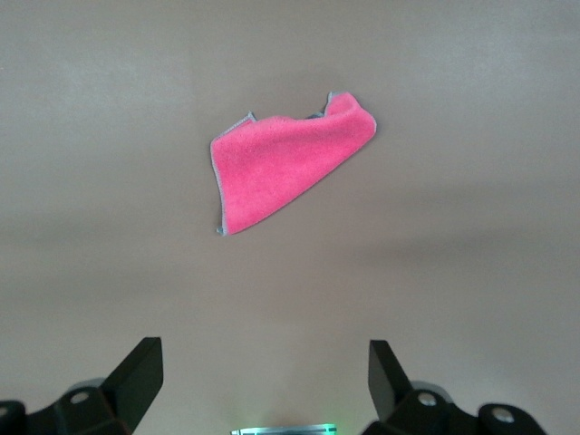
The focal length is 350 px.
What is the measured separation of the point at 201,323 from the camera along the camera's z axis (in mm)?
583

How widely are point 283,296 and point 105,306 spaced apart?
0.964 feet

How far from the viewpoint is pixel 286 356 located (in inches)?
23.59

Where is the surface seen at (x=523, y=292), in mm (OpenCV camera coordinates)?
(382, 121, 574)

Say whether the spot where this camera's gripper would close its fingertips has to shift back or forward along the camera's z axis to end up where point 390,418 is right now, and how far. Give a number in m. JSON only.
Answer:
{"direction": "back", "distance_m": 0.067}

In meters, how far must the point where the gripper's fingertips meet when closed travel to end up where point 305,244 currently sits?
0.388

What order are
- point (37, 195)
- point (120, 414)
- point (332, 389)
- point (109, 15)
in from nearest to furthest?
point (120, 414), point (109, 15), point (37, 195), point (332, 389)

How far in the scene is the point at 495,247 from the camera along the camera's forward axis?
55.5cm

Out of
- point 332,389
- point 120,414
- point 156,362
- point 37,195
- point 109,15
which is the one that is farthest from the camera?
point 332,389

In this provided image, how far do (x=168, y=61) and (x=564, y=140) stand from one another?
0.586 m

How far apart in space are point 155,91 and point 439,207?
0.452 metres

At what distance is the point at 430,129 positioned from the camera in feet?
1.674

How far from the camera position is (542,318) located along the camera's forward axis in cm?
58.7

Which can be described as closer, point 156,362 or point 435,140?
point 156,362

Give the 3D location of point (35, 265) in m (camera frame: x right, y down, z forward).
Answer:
(-0.410, 0.075, 0.556)

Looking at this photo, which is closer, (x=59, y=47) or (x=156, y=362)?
(x=156, y=362)

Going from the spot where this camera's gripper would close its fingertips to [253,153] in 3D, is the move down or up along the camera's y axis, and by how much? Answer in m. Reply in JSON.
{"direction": "up", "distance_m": 0.154}

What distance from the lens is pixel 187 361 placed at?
1.969 ft

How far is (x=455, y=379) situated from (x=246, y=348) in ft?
1.222

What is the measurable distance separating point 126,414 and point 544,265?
2.115 feet

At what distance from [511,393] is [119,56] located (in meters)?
0.843

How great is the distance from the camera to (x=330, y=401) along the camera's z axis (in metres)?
0.623

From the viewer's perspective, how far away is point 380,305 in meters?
0.577

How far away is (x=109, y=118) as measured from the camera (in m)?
0.502

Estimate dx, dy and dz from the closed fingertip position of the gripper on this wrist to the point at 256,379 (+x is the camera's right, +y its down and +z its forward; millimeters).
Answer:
(-51, 221, 446)

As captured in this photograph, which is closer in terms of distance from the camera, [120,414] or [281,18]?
[120,414]

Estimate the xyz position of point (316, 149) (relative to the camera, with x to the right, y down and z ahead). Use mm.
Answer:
(35, -101, 508)
